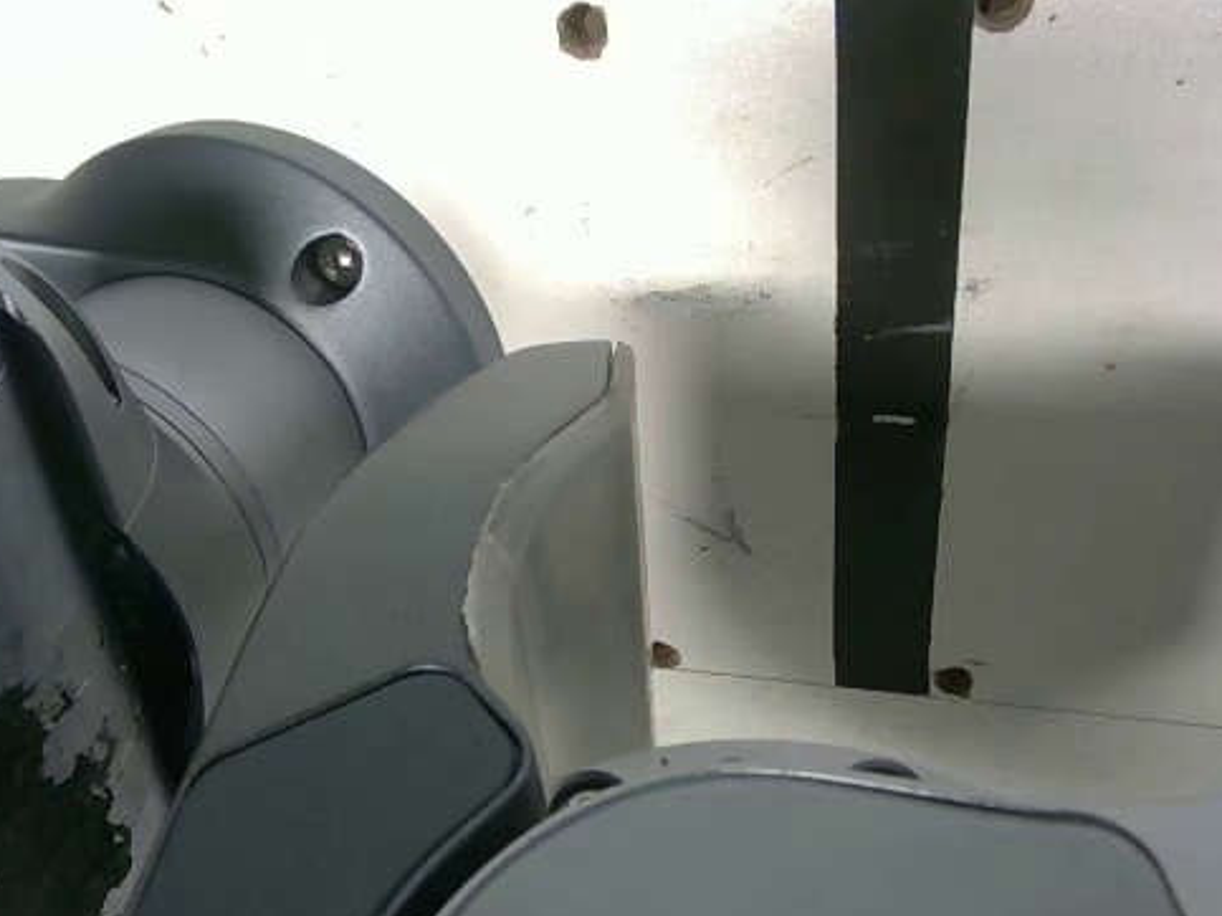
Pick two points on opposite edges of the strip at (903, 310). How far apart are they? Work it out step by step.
Actual span ≈ 2.0 cm
Endpoints: (836, 310), (955, 311)
Apparent span = sqrt((955 - 836)^2 + (311 - 310)^2) = 119 px
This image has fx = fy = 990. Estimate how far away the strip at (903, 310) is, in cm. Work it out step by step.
Distance = focal length * actual span / apparent span = 990 * 2.0 / 119 = 16.6 cm
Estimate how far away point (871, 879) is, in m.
0.055
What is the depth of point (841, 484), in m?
0.193
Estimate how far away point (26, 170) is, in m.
0.201
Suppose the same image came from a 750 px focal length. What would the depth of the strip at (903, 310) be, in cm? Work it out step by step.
Distance = focal length * actual span / apparent span = 750 * 2.0 / 119 = 12.6 cm
